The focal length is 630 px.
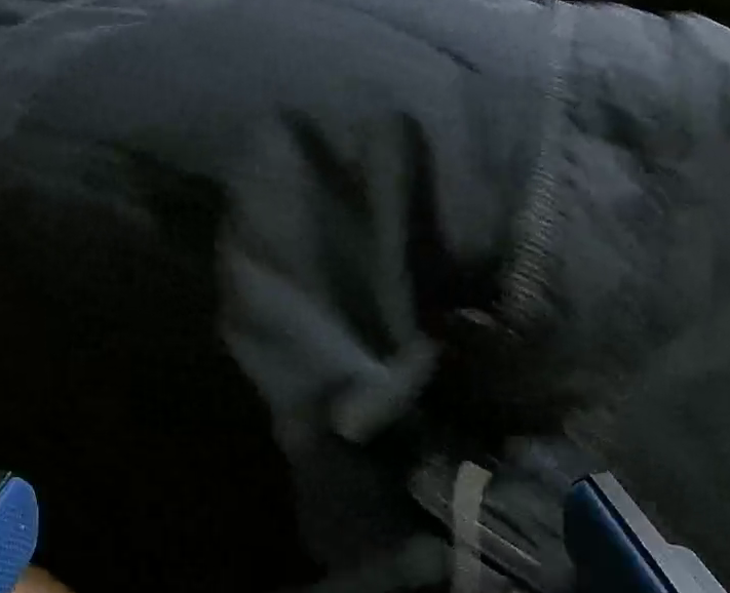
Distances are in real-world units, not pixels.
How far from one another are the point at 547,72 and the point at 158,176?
0.100 metres

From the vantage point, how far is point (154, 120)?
5.75 inches

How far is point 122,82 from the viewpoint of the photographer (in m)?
0.154

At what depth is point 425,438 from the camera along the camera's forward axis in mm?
134

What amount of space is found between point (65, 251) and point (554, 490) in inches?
4.91

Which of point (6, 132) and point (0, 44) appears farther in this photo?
point (0, 44)

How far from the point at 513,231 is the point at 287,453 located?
0.224 feet

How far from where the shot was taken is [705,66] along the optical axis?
0.159 metres

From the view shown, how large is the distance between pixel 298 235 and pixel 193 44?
6.5cm

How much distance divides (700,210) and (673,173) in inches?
0.45

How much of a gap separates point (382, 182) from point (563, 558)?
0.090 m

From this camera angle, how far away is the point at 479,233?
13.7cm

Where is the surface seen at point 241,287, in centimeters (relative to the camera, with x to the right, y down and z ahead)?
(-2.6, -0.2, 13.2)

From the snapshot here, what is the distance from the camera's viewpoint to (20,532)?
3.69 inches

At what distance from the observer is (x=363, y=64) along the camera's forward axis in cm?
14.6

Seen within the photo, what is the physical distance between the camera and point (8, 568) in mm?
87

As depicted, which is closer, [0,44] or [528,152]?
[528,152]

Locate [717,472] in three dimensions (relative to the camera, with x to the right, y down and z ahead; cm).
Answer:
(7.8, 3.8, 12.0)

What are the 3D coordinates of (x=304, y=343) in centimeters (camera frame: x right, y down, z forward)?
(-1.2, 1.0, 13.0)

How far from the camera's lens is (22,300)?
5.56 inches
